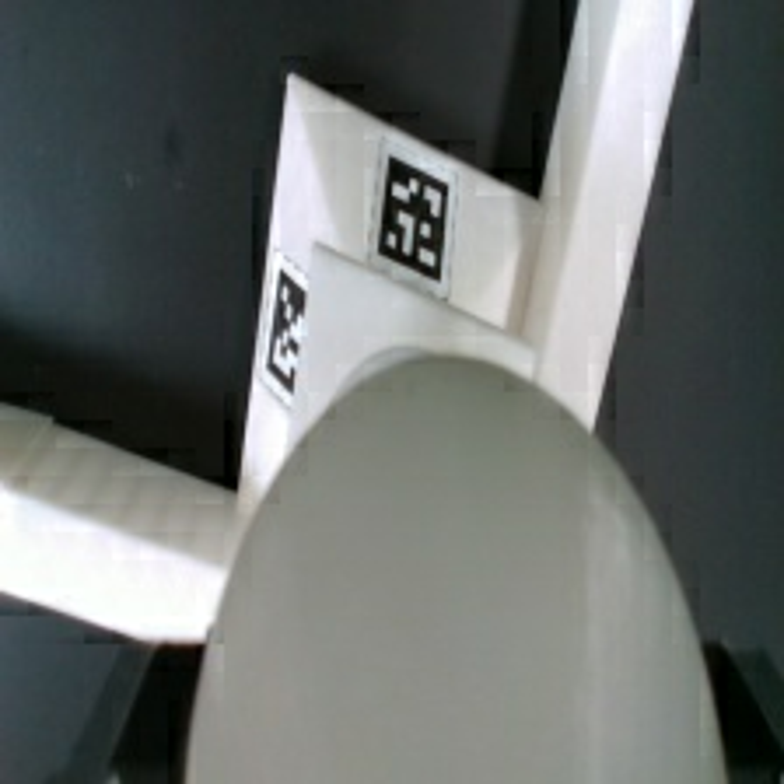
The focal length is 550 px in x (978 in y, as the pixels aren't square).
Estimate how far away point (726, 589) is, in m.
0.23
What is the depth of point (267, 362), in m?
0.18
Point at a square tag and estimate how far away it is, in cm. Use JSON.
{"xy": [411, 232], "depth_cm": 16.7}
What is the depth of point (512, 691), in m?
0.06
